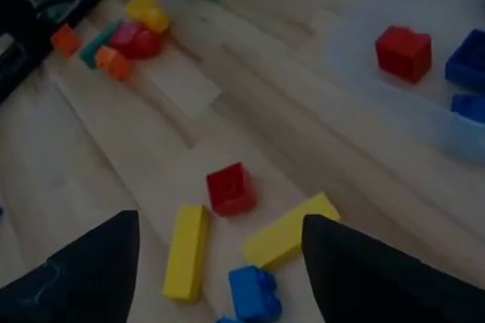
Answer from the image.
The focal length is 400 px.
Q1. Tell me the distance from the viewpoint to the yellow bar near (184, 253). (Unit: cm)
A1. 31.3 cm.

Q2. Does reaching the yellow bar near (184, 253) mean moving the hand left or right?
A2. Left.

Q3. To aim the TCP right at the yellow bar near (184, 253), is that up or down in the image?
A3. Down.

